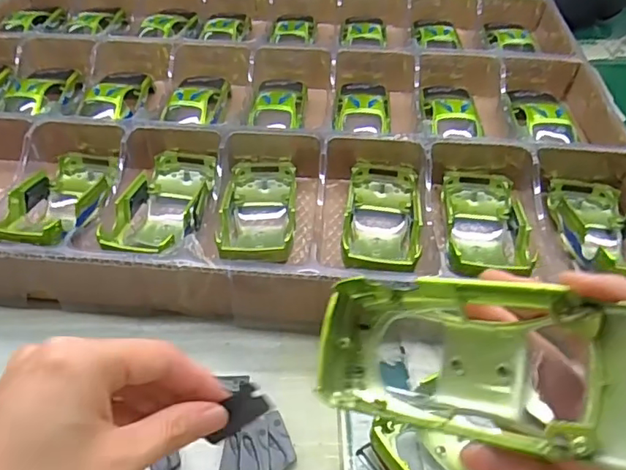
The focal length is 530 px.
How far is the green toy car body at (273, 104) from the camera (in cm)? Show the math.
Opposite edges: (252, 105), (304, 105)
Physical span ≈ 4.9 cm
Apparent span = 304 - 252 = 52 px
Depth = focal length × physical span / apparent span = 530 × 4.9 / 52 = 49.9 cm
